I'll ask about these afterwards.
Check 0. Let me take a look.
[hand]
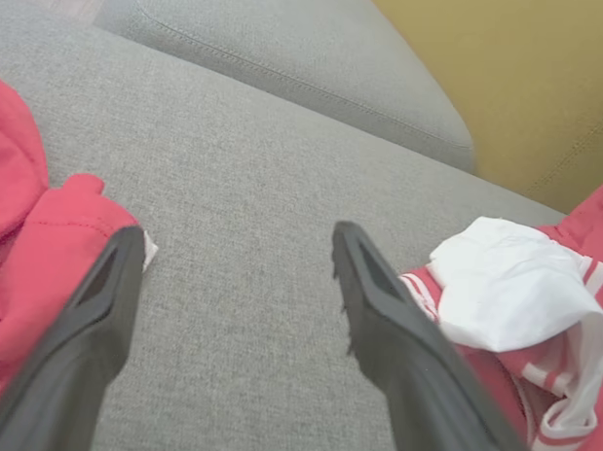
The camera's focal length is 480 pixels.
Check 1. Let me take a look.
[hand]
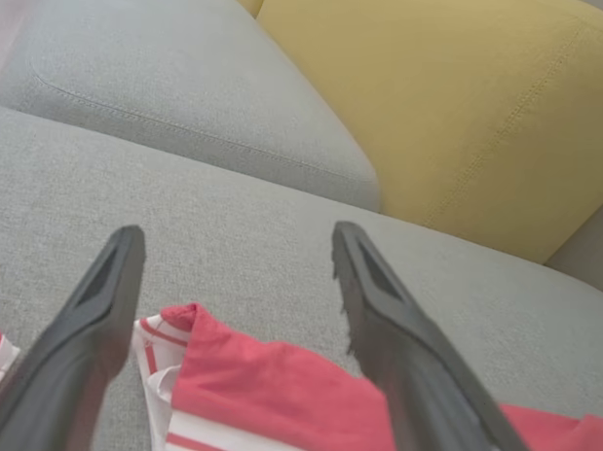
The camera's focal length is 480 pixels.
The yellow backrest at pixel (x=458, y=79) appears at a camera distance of 0.742 metres.
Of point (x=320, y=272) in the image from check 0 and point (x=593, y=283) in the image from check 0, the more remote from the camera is point (x=593, y=283) in the image from check 0.
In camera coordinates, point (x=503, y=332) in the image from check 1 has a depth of 0.416 metres.
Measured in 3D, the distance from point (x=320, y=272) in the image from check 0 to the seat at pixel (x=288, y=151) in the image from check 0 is 0.111 metres.
